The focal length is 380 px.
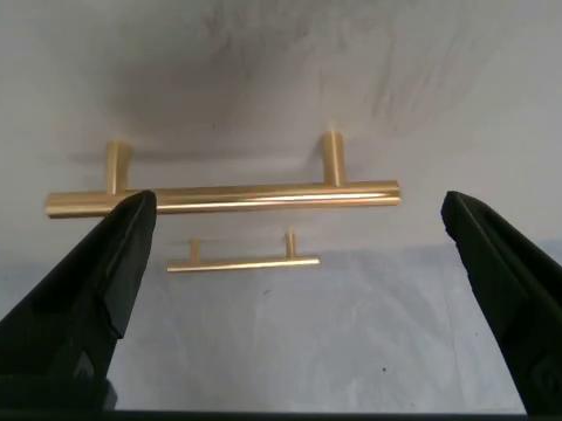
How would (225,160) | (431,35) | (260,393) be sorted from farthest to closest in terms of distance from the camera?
(260,393) > (225,160) > (431,35)

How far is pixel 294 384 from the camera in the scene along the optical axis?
0.569m

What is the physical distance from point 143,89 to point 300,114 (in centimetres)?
7.5

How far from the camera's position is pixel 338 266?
0.603 metres

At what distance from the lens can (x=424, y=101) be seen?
19.1cm

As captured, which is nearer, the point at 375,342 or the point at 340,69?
the point at 340,69

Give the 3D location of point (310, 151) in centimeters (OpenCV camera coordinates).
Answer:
(1.8, -3.6, 23.2)

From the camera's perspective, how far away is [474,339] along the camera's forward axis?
1.967ft

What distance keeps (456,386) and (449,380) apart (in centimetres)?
1.4

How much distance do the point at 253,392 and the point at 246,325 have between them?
98mm

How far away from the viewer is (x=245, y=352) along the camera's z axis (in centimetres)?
56.8

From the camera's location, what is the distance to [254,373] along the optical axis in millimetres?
568

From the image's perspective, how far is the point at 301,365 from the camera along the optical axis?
0.572 meters

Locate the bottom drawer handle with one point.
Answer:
[244, 262]

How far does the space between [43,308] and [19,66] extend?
107 mm

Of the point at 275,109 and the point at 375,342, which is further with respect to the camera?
the point at 375,342

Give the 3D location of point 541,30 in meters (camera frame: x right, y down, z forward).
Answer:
(0.103, -0.071, 0.152)

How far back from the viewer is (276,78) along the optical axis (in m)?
0.164
